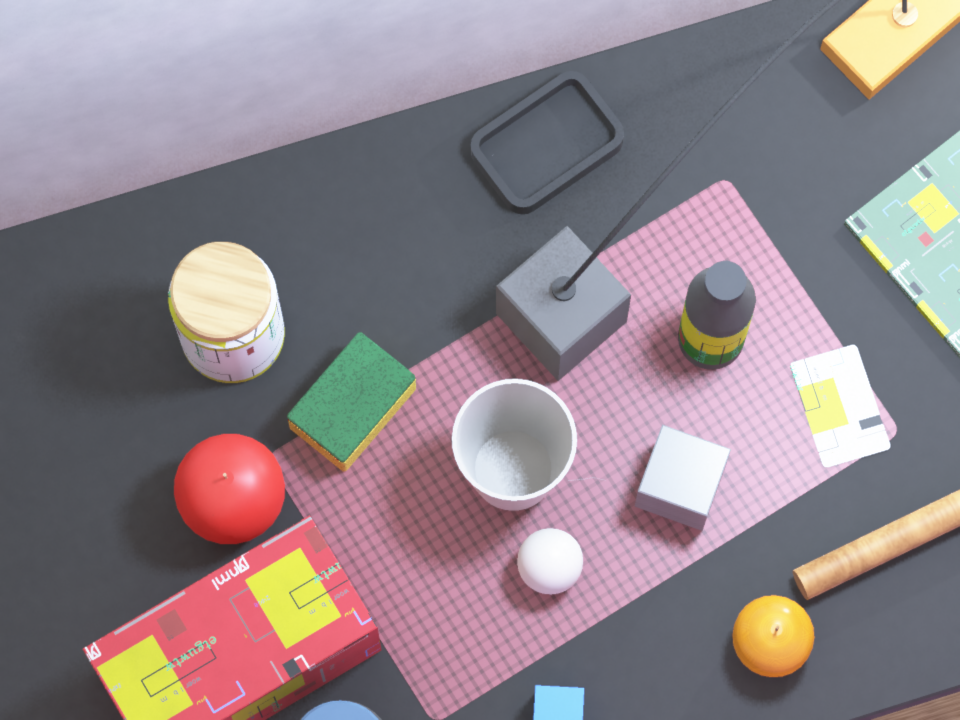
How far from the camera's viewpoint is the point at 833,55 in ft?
8.608

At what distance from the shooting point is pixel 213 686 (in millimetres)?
2413

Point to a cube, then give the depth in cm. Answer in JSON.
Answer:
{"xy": [682, 477], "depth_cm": 249.7}

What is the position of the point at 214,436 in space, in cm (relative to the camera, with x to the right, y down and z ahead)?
(-19.9, 5.7, 250.7)

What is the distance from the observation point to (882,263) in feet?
8.488

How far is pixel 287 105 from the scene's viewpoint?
2.949 metres

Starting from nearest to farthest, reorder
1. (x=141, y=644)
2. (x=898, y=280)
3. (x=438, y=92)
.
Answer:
(x=141, y=644)
(x=898, y=280)
(x=438, y=92)

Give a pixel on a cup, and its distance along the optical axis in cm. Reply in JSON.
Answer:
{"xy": [514, 442], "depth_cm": 255.6}

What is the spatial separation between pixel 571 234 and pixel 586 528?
224 millimetres

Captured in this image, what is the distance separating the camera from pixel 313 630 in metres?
2.424

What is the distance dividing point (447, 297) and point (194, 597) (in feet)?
1.076

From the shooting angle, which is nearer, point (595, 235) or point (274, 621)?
point (274, 621)

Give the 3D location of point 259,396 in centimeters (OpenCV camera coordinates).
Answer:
(-16.9, 2.8, 257.0)

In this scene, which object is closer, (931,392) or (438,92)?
(931,392)

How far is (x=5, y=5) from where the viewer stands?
100.05 inches

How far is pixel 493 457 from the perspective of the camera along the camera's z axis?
255.3 centimetres

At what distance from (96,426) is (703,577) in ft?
1.568

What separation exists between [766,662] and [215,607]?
1.339 feet

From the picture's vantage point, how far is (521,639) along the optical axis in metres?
2.521
